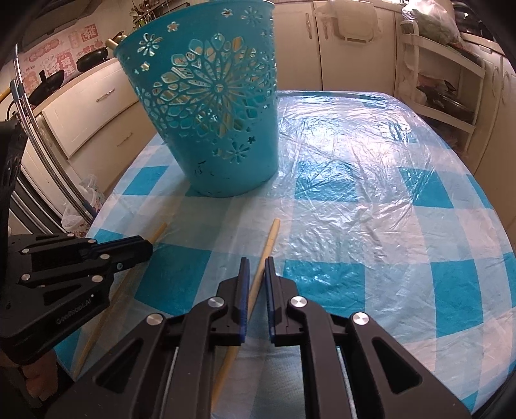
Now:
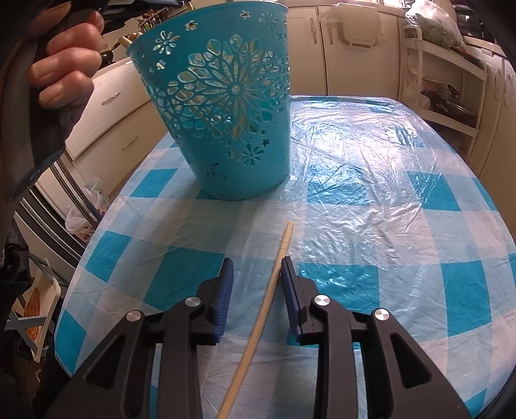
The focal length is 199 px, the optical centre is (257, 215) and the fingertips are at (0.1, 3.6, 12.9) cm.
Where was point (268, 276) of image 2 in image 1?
[253, 272]
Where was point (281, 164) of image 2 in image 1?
[269, 161]
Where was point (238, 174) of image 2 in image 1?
[225, 171]
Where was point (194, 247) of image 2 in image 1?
[182, 244]
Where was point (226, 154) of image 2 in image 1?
[212, 152]
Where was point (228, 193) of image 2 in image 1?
[216, 190]
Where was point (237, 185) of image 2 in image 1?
[224, 182]
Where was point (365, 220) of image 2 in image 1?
[353, 217]
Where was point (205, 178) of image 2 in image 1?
[193, 175]
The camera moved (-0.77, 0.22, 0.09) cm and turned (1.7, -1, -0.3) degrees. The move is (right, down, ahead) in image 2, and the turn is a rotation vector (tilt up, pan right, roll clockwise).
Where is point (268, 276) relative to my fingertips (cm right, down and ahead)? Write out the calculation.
Same point in image 1: (253, 272)
Lens distortion: small
Without the rotation = (253, 272) rotated by (-1.7, 1, 0.3) degrees = (256, 278)
Shift in x = 256 − 268 = -12 px
Pixels from centre = 256 − 257 = -1 px
Depth = (focal length × move right − pixels from centre × move ahead) ÷ shift = (199 × (-0.77) − (-1) × 0.09) ÷ (-12) = (-153.23 − (-0.09)) ÷ (-12) = -153.14 ÷ (-12) = 12.8 cm
Right of the camera = (x − centre x) × depth ÷ focal length = (268 − 257) × 12.8 ÷ 199 = 0.7 cm
Down from the camera = (y − centre y) × depth ÷ focal length = (276 − 215) × 12.8 ÷ 199 = 3.9 cm
From the fingertips = (right, down, depth) − fingertips = (0.7, 3.9, 12.8) − (0.1, 3.6, 12.9) = (0.6, 0.3, -0.1) cm
If I closed now, would that point be between the fingertips? yes
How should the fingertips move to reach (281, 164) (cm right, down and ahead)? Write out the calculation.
Same point in image 1: (269, 161)
Lens distortion: small
Without the rotation = (269, 161) rotated by (-1.7, 1, 0.3) degrees = (273, 167)
Shift in x = 273 − 281 = -8 px, too small to triangulate
Depth ≈ 17.2 cm
Right of the camera = (x − centre x) × depth ÷ focal length = (281 − 257) × 17.2 ÷ 199 = 2.1 cm
Down from the camera = (y − centre y) × depth ÷ focal length = (164 − 215) × 17.2 ÷ 199 = -4.4 cm
From the fingertips = (right, down, depth) − fingertips = (2.1, -4.4, 17.2) − (0.1, 3.6, 12.9) = (2.0, -8.0, 4.3) cm
If I closed now, would that point be between the fingertips? no
